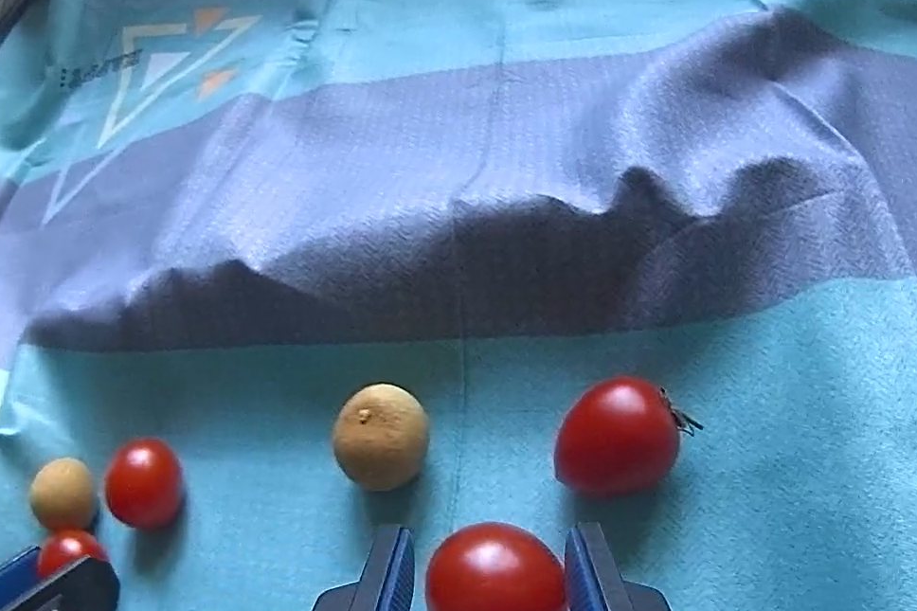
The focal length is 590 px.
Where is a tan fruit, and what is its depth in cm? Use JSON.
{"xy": [381, 435], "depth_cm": 14.2}
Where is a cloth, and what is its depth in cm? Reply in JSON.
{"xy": [492, 271], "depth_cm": 15.5}
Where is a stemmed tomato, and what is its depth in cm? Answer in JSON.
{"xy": [617, 435], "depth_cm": 12.9}
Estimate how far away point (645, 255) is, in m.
0.146
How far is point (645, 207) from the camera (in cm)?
14.3
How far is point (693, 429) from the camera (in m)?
0.140
